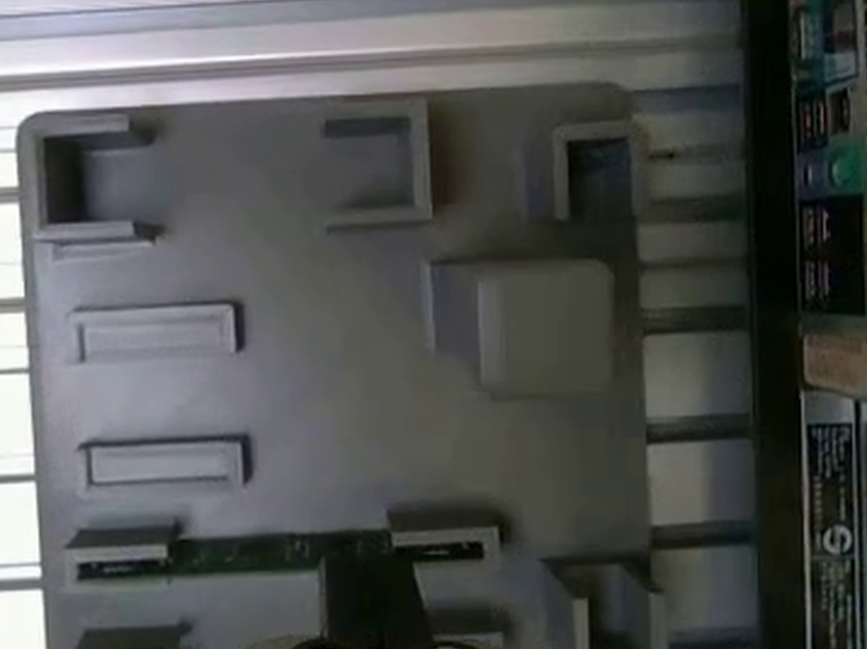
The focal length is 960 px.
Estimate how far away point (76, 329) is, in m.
0.329
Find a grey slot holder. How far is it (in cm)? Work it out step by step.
Pixel: (127, 331)
Edges: (73, 337), (235, 329)
Size in the image = sqrt((235 - 73)^2 + (337 - 329)^2) = 162 px
Real size: about 5.6 cm
Distance = focal length * real size / size in the image = 960 * 5.6 / 162 = 33.2 cm
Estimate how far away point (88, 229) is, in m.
0.300
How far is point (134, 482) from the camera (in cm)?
33.1
